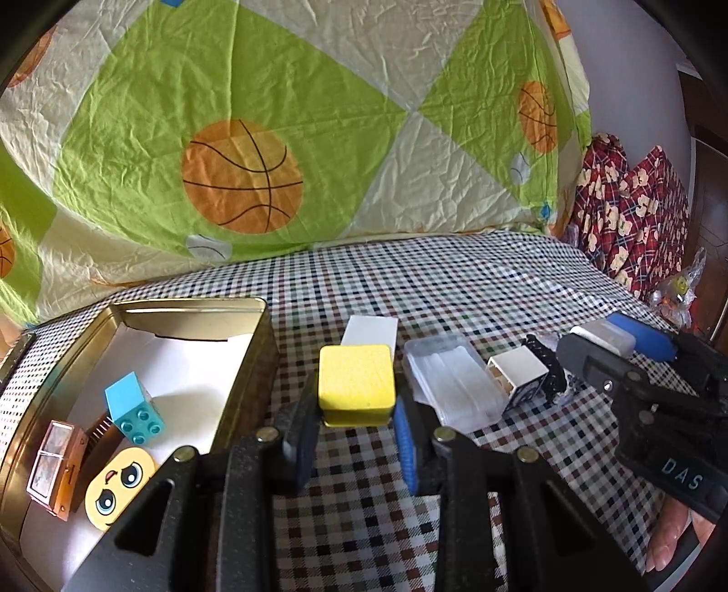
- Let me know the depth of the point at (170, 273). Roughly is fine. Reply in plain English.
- It's roughly 354 mm from the lens.
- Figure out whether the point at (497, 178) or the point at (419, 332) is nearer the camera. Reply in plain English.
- The point at (419, 332) is nearer.
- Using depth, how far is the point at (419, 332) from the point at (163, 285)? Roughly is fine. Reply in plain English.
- approx 360 mm
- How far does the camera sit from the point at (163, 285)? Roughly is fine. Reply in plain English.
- That's 340 mm.
